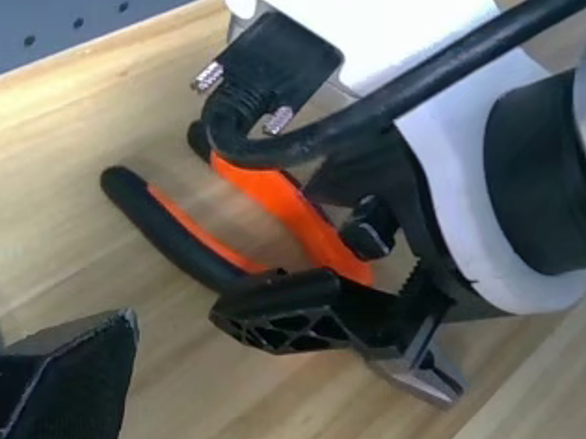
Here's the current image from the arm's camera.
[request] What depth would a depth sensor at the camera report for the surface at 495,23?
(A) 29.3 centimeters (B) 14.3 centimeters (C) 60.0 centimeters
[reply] B
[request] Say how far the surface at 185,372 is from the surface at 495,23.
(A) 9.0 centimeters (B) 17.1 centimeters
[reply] B
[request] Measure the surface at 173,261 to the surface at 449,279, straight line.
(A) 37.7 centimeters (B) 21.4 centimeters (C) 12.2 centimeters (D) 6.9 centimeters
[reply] C
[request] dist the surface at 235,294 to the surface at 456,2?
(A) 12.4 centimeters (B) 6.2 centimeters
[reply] A
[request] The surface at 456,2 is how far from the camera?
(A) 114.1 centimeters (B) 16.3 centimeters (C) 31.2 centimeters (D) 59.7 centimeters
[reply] B
